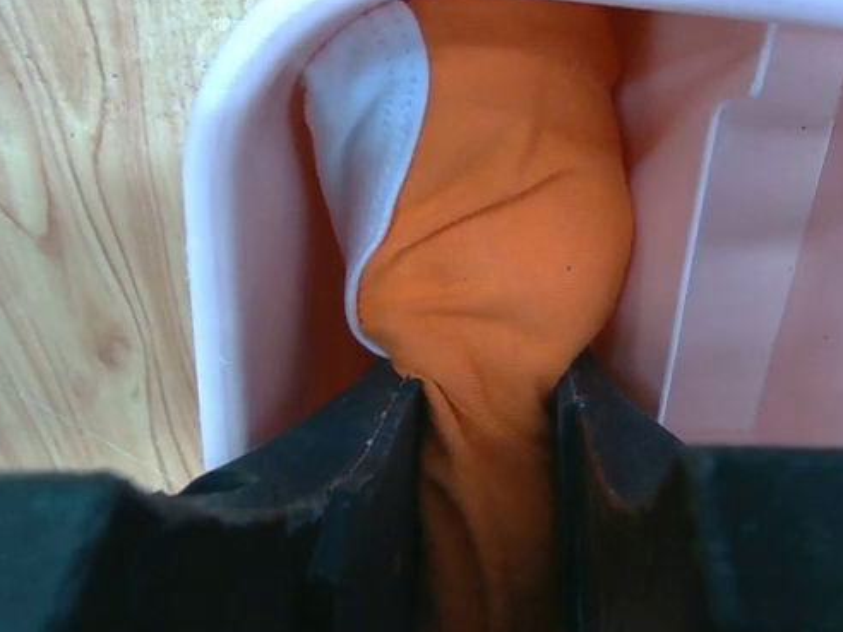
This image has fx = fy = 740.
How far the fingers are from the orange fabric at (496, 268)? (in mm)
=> About 37 mm.
